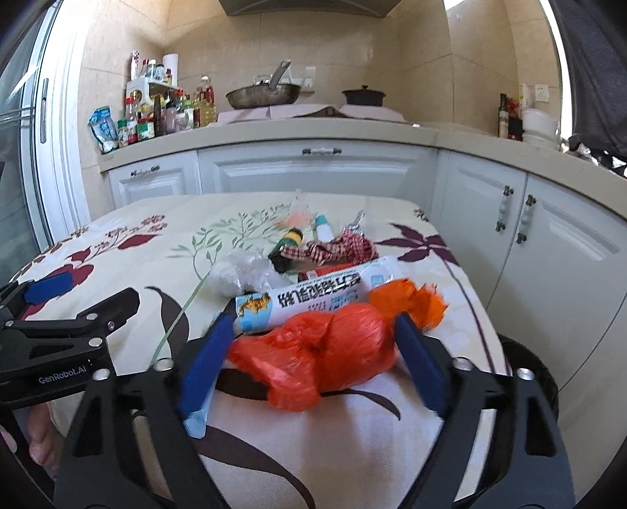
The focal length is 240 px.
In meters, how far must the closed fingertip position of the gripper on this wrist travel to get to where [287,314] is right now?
0.027

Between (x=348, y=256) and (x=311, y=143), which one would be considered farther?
(x=311, y=143)

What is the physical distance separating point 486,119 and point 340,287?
3.497 ft

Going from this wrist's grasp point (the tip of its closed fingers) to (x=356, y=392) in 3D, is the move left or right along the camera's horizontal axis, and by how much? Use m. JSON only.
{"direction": "right", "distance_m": 0.023}

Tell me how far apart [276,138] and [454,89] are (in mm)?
717

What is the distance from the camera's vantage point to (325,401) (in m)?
0.116

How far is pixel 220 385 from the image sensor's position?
0.399ft

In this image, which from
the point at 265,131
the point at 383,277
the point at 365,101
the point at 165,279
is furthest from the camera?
the point at 365,101

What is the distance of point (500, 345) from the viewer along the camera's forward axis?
0.135 meters

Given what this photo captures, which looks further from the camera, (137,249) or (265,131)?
(265,131)

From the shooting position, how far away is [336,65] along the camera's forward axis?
3.247 ft

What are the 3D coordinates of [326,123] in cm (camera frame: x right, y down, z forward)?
(3.6, -37.9, 64.1)

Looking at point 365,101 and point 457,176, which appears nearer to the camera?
point 457,176

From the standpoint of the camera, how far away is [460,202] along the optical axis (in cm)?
64.7

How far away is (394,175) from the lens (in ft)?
2.462

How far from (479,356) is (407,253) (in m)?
0.155

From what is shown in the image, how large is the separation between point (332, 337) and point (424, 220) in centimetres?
32.9

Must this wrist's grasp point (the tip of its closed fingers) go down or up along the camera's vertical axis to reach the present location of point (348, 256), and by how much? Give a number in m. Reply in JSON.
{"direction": "up", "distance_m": 0.033}

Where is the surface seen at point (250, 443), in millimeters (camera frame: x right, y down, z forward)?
(-32, 96, 90)

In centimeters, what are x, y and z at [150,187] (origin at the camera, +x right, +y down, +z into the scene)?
(-55.4, -22.0, 65.9)

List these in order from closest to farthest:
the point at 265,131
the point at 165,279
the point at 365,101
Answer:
the point at 165,279 < the point at 265,131 < the point at 365,101

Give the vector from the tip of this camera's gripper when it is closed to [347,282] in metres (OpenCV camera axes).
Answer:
(0.022, -0.016, 0.039)

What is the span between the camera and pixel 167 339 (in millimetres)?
150

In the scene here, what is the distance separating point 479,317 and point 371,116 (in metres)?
0.785

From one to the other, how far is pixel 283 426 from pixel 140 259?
0.910ft

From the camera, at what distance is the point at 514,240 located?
43.6 cm

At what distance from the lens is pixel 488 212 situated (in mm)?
526
